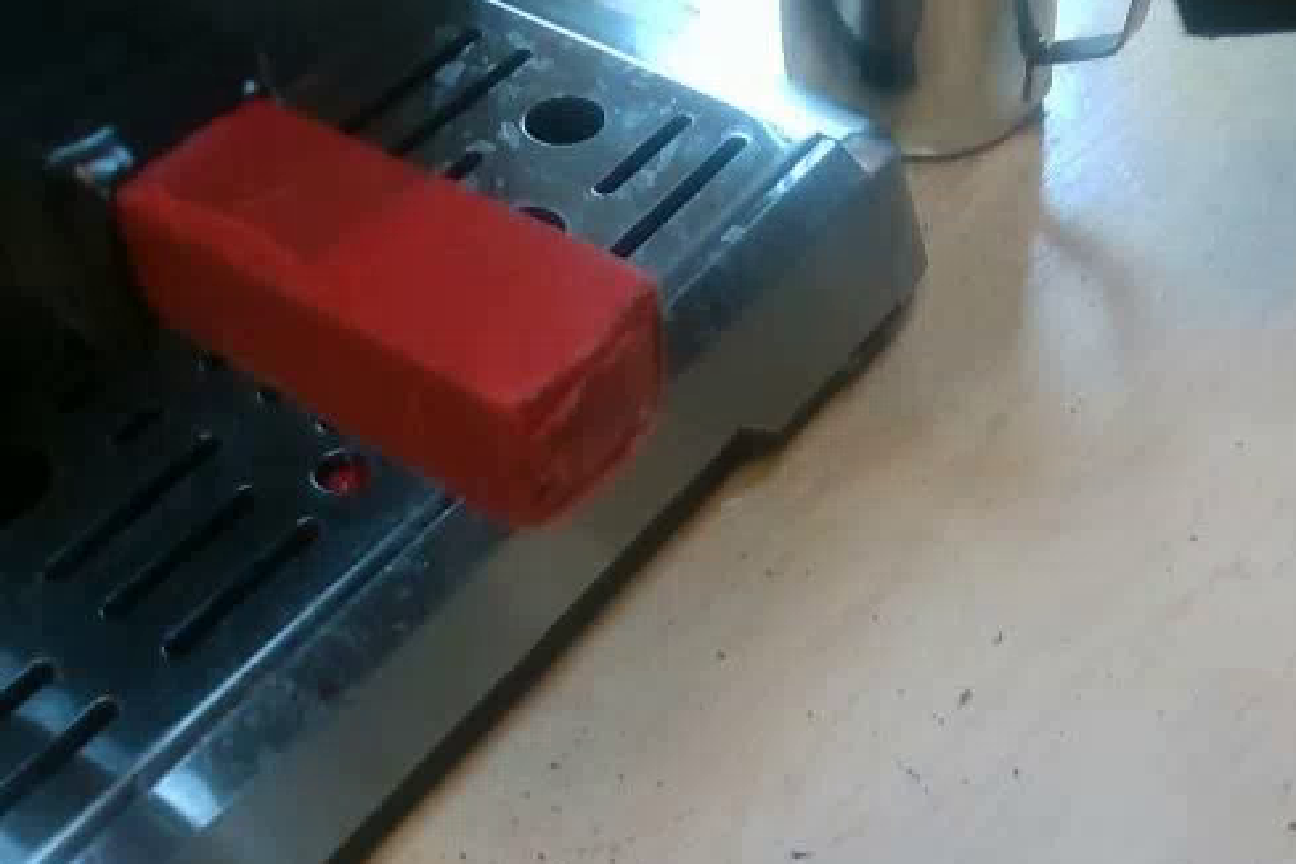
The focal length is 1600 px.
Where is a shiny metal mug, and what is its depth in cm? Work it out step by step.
Location: (928, 41)
Edges: (785, 51), (1117, 51)
Size in the image = 1117 - 785 = 332 px
Real size ~ 9.8 cm
Distance = focal length * real size / size in the image = 1600 * 9.8 / 332 = 47.2 cm
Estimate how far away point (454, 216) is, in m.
0.144
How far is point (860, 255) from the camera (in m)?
0.382
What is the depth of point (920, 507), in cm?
38.5
